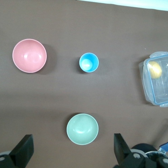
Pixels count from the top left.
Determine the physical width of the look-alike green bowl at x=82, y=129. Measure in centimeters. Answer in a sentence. The span of the look-alike green bowl at x=82, y=129 from edge to edge is 14.2 cm.
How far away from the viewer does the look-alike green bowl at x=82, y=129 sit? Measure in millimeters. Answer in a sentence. The distance between the lens and the look-alike green bowl at x=82, y=129 is 625 mm.
